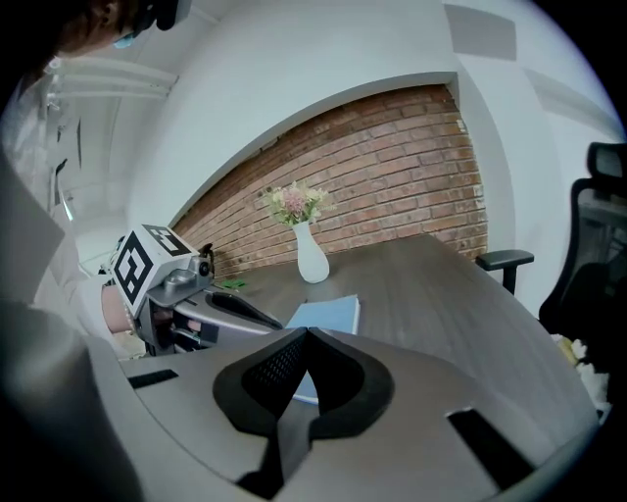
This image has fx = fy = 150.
Need the closer of the point at (x=233, y=283) and the point at (x=368, y=219) to the camera. The point at (x=233, y=283) is closest.
Is the point at (x=392, y=127) more in the foreground than the point at (x=205, y=208)? Yes.
Work out which of the point at (x=230, y=267) and the point at (x=275, y=185) is closer to the camera. The point at (x=275, y=185) is the nearer one.
The point at (x=346, y=211) is how far from the camera? The depth is 692 mm.
